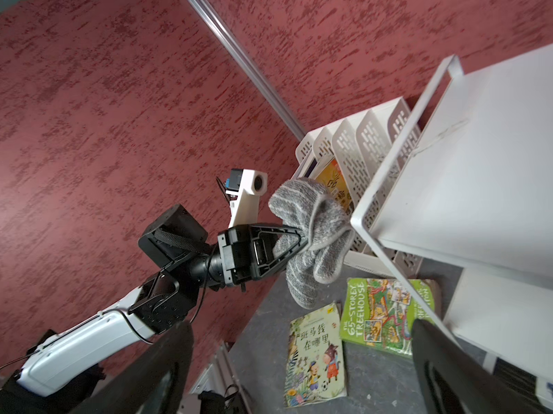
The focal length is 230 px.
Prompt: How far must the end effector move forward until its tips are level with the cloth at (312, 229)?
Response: roughly 16.1 centimetres

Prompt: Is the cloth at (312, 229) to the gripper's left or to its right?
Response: right

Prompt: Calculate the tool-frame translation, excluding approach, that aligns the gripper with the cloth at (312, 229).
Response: right by 1.4 centimetres, then down by 5.5 centimetres

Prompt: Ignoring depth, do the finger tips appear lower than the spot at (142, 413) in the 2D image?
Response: no

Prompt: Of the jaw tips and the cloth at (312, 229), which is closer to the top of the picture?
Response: the cloth at (312, 229)

